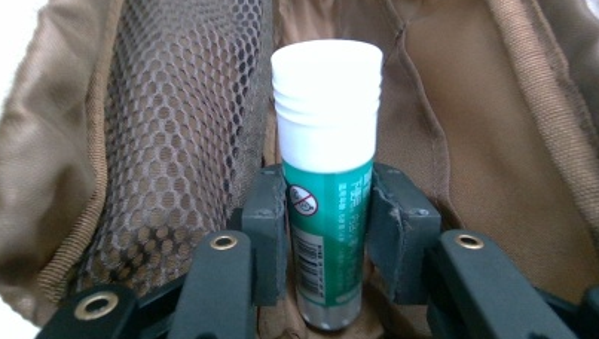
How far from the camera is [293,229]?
97mm

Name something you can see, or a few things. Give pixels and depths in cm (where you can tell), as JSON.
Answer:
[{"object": "mesh pocket", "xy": [177, 133]}, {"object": "glue stick", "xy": [327, 177], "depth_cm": 8.2}]

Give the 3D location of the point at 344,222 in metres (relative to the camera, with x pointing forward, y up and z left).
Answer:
(0.089, -0.014, -0.012)

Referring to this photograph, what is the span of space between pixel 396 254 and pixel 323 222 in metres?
0.021

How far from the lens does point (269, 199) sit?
81 millimetres

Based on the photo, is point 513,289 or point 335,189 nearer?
point 513,289

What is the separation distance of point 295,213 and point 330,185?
0.050 ft

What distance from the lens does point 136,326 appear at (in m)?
0.057

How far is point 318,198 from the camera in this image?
0.281 ft

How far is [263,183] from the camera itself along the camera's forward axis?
0.294 ft

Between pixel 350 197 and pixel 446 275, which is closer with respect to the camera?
pixel 446 275

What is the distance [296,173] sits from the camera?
8.6 centimetres

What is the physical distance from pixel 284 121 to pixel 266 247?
3.1cm

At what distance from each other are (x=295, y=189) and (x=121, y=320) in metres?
0.049

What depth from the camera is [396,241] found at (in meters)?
0.078

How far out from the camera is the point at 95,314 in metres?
0.053

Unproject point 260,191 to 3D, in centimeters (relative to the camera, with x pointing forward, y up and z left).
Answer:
(8.6, -0.6, 1.0)
